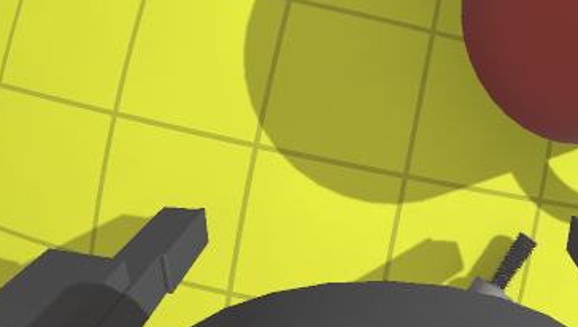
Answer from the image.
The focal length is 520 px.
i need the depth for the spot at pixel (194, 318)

17.3 centimeters

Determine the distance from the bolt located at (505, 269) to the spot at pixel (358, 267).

4.9 centimeters

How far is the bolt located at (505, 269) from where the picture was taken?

15.9 centimeters

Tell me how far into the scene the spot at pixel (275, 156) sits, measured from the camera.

17.1 centimeters

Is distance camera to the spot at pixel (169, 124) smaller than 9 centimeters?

no

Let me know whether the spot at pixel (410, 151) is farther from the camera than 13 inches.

no

